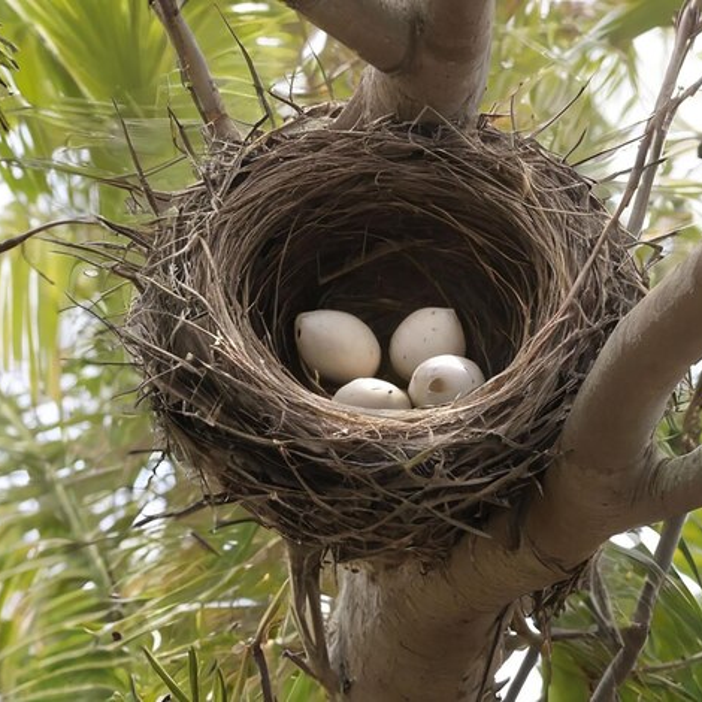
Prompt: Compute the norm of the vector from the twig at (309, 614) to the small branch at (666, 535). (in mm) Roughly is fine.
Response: Approx. 130 mm

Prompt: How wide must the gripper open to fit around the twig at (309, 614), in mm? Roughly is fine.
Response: Approx. 8 mm

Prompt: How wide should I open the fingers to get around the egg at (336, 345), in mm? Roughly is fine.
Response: Approx. 24 mm

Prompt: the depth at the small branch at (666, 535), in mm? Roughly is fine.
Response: Approx. 643 mm

